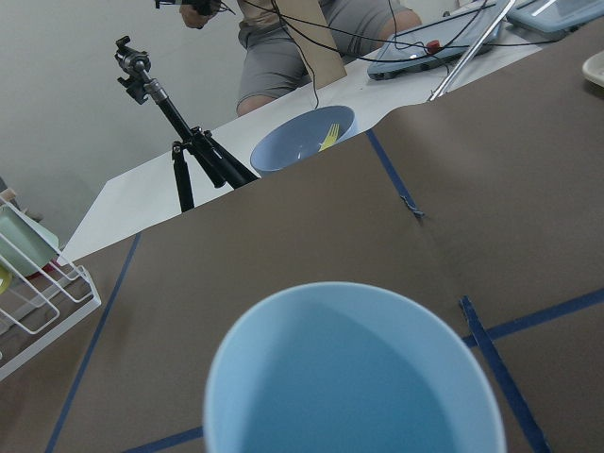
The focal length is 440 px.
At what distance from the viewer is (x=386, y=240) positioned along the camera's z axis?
439 mm

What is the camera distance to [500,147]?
47.4 cm

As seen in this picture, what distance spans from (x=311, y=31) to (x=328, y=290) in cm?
105.9

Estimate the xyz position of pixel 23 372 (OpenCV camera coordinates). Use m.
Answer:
(-0.343, 0.176, 0.537)

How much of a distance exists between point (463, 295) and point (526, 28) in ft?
2.608

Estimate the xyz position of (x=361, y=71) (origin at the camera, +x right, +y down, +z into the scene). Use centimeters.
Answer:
(15.5, -41.1, 114.3)

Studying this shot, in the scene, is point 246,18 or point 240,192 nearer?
point 240,192

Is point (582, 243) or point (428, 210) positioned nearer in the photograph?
point (582, 243)

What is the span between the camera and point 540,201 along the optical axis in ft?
1.279

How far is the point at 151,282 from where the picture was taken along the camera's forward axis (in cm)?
57.2

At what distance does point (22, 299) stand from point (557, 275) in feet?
2.368

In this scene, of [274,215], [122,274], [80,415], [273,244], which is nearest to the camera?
[80,415]

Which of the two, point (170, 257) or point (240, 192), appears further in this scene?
point (240, 192)

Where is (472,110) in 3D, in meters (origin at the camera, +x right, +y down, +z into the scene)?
(0.216, -0.150, 0.558)

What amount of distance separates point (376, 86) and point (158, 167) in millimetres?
659

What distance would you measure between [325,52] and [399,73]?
0.225 m

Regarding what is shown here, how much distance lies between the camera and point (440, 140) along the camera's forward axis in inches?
21.15

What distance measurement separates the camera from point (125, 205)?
1.136 m

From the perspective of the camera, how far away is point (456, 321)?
1.092 ft

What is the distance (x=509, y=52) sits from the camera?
861 mm

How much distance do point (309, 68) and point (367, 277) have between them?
88.2 centimetres

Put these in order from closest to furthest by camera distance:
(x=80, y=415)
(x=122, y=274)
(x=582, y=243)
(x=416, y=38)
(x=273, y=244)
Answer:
(x=582, y=243), (x=80, y=415), (x=273, y=244), (x=122, y=274), (x=416, y=38)

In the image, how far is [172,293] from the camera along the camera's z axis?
1.746ft
